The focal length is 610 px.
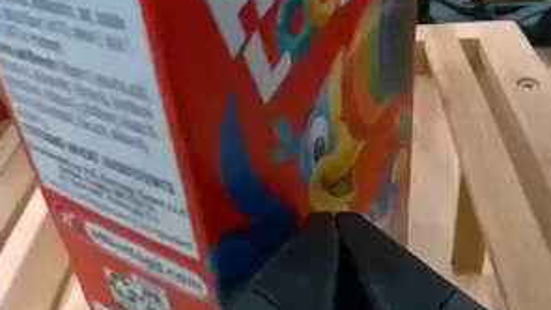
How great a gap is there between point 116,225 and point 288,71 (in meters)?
0.042

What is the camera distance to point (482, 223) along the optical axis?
0.176m

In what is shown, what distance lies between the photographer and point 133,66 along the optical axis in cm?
8.3

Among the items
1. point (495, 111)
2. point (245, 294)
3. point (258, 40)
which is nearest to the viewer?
point (245, 294)

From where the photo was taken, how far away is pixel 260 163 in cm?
10.3

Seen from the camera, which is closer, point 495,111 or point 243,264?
point 243,264

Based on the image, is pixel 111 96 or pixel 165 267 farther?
pixel 165 267

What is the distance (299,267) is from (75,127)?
0.045 meters

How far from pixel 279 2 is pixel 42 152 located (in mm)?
51

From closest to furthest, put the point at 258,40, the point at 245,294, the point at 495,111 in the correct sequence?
the point at 245,294
the point at 258,40
the point at 495,111

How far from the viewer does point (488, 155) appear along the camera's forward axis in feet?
0.657

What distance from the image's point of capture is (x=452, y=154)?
207 mm

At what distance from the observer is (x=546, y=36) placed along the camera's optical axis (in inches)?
22.67

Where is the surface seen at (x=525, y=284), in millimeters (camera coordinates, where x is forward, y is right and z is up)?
(156, 65, -34)

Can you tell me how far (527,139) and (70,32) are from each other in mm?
167

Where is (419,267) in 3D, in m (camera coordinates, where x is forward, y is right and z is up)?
(0.080, 0.019, -0.015)

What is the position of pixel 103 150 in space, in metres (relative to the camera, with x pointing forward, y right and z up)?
(0.099, -0.028, 0.001)

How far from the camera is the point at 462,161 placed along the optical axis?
7.86 inches

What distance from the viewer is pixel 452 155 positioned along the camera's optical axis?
0.676 ft

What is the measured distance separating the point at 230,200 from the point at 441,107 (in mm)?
150

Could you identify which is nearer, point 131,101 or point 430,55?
point 131,101

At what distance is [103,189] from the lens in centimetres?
10.6
